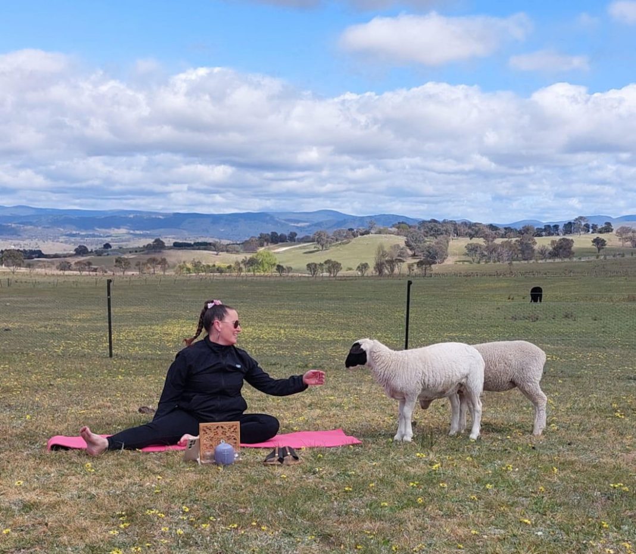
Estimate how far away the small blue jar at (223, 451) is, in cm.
784.8
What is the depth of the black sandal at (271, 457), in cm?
791.4
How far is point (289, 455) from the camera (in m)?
7.930
